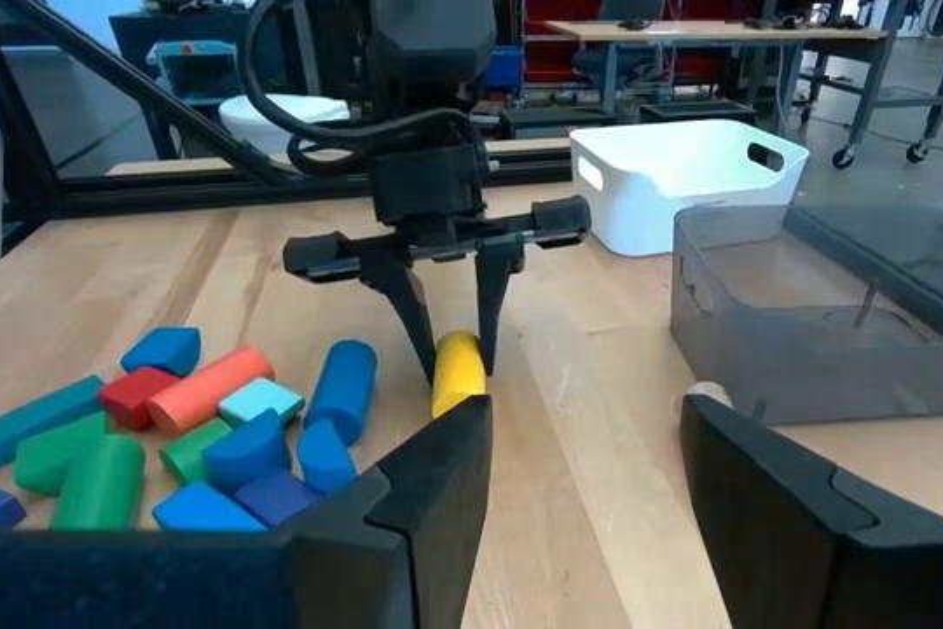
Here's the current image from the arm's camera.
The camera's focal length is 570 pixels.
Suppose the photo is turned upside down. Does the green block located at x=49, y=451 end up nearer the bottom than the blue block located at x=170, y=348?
no
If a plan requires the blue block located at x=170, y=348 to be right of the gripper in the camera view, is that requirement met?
no
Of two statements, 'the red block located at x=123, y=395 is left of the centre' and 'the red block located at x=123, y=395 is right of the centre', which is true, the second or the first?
the first
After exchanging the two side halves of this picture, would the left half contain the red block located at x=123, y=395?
no
